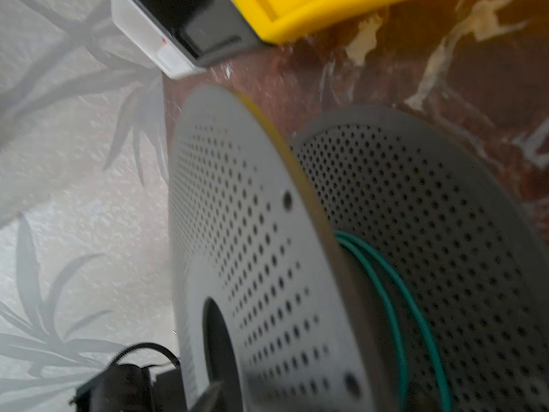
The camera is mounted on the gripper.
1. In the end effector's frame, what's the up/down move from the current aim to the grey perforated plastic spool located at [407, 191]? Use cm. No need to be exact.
Up: 5 cm
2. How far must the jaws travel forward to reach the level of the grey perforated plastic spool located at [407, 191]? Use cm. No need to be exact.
Approx. 4 cm
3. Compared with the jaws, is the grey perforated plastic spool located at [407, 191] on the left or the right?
Right
